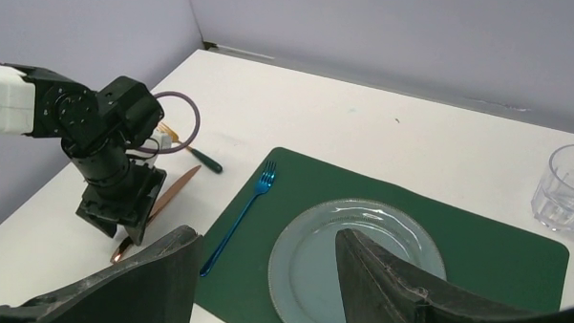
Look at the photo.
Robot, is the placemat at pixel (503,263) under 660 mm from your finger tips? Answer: yes
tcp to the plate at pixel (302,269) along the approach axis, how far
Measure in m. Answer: The remaining forward travel before the fingers are even with the plate at pixel (302,269) is 0.16 m.
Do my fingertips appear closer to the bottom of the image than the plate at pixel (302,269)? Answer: No.
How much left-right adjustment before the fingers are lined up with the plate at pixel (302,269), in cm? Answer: The left-right offset of the plate at pixel (302,269) with respect to the end effector is 4 cm right.
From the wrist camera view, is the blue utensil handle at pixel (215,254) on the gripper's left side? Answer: yes
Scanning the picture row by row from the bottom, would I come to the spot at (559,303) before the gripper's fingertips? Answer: Yes.
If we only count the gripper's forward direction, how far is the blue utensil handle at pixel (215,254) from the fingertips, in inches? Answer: The forward distance from the fingertips along the approach axis to the blue utensil handle at pixel (215,254) is 8 in.
